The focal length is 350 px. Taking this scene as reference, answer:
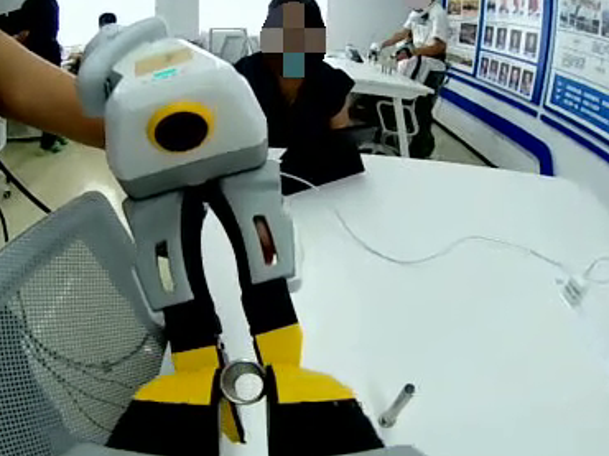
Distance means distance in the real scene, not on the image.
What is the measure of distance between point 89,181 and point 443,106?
4.16m

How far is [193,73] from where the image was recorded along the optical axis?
0.391 feet

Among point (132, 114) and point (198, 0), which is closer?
point (132, 114)

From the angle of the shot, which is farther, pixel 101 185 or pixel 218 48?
pixel 218 48

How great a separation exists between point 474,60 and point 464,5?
2.401 ft

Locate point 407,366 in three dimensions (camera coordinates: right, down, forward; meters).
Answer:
(0.113, 0.146, 0.340)

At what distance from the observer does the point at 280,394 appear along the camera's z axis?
3.68 inches

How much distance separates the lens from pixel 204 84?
4.76 inches

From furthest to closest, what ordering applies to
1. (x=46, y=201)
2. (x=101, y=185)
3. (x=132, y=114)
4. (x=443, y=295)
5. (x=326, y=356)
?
(x=101, y=185), (x=46, y=201), (x=443, y=295), (x=326, y=356), (x=132, y=114)

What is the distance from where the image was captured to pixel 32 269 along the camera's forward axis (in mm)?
217

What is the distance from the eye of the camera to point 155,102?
4.62 inches

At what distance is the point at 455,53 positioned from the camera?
3.68 m

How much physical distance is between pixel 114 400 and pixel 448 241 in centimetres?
53.0

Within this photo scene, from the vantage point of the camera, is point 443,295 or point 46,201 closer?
point 443,295

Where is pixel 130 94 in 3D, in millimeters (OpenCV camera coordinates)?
(-66, -52, 115)

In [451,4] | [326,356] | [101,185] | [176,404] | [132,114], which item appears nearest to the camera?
[176,404]

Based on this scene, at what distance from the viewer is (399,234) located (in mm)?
556

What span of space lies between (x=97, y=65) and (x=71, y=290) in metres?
0.22

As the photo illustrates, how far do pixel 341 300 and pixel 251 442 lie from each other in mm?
207

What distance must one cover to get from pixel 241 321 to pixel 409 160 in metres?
0.65

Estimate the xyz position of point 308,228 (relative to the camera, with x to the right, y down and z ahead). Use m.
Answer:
(0.007, 0.000, 0.546)

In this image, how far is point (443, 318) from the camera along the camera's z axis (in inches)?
15.93

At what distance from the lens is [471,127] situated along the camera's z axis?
140.06 inches
